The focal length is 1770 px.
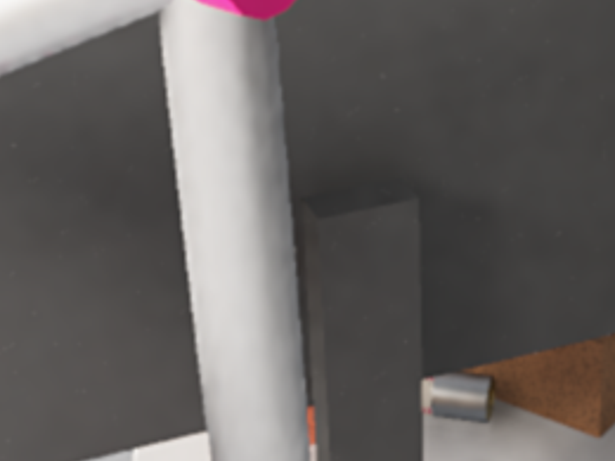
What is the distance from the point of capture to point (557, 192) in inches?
38.22

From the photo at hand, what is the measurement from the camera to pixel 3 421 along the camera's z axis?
3.020 ft

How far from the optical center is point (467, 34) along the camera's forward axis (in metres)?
0.91

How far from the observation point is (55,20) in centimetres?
65.7

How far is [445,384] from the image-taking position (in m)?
1.20

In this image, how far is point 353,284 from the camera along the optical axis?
3.022ft
